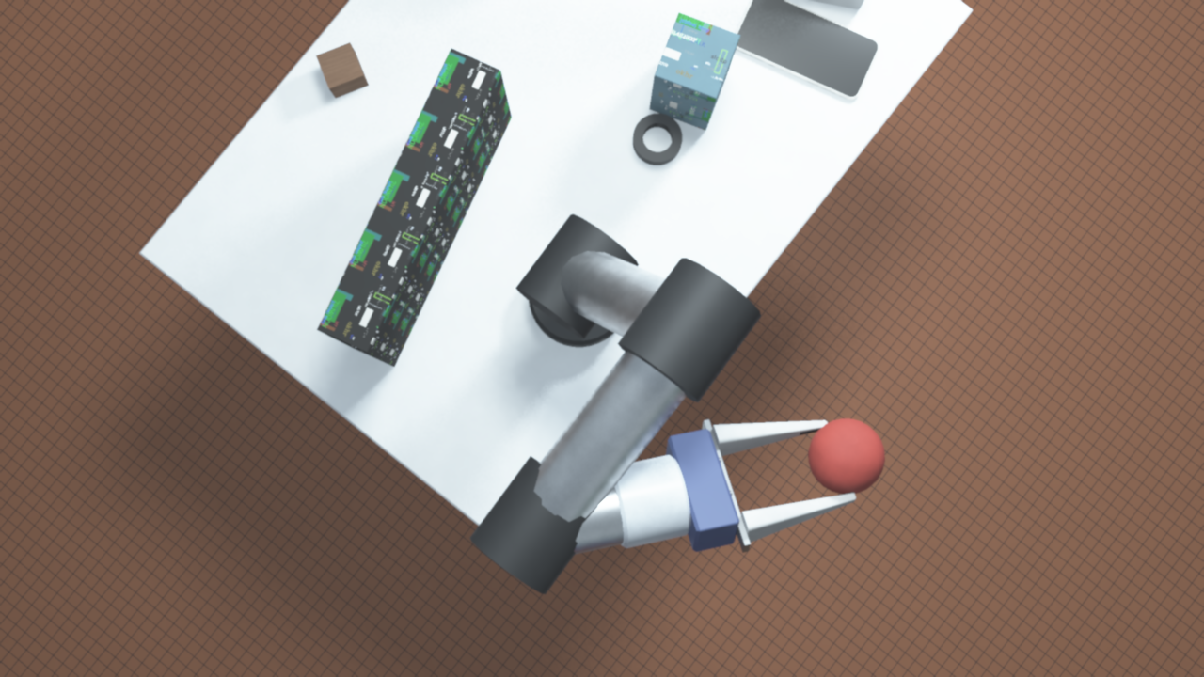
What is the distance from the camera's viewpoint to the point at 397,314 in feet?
4.66

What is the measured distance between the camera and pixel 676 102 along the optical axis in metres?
1.50

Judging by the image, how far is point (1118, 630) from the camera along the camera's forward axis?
2197 mm

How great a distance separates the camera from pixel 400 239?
136.7 cm

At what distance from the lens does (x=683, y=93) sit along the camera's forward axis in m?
1.46

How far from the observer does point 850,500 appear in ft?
4.17

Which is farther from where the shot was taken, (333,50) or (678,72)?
(333,50)

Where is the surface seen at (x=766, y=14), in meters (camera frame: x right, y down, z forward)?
(0.182, -0.359, 1.573)

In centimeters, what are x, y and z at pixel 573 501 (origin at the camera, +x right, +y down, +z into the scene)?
(-2.4, 13.9, 121.1)

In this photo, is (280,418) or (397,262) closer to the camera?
(397,262)

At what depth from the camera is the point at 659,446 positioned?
2220 millimetres

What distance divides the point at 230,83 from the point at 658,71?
106.9cm

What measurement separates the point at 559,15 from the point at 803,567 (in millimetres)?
1015

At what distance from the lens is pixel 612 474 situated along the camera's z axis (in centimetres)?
120.7

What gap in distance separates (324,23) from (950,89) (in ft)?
3.32

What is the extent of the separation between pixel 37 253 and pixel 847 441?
59.01 inches

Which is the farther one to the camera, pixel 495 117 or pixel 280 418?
pixel 280 418

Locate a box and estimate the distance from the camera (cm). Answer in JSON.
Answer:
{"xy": [419, 210], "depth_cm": 136.9}
